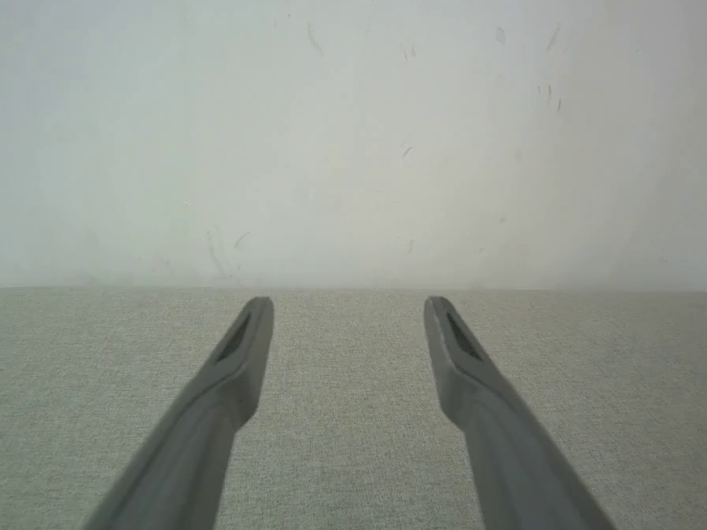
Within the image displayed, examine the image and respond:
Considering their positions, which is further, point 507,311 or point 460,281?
point 460,281

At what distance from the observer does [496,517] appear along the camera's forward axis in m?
0.06

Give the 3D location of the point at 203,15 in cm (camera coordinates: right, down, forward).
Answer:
(-14.6, -24.3, 36.9)

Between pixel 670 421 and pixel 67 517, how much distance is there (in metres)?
0.35

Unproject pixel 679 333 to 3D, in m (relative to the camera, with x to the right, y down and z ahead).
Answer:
(0.297, 0.063, 0.342)

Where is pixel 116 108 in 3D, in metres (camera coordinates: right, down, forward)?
(-0.248, -0.164, 0.403)

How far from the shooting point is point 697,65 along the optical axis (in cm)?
44.4

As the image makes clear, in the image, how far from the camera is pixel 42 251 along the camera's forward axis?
0.47 meters

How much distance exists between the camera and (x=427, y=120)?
44.5cm

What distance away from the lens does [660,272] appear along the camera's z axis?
24.12 inches

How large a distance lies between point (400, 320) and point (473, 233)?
0.803ft

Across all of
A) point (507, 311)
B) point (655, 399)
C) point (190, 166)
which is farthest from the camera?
point (190, 166)

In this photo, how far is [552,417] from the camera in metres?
0.25

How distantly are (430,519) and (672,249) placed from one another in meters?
0.63

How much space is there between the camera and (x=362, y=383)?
27.5 cm

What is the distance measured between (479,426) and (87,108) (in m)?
0.48

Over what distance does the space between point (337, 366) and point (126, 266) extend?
13.90 inches

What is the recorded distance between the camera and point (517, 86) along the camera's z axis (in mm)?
436

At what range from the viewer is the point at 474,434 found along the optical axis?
7.2cm

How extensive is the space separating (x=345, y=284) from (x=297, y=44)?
30.2cm

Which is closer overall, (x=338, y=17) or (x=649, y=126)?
(x=338, y=17)

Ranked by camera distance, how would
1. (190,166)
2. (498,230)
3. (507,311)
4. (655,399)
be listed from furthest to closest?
(498,230), (190,166), (507,311), (655,399)

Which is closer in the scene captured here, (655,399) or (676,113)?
(655,399)
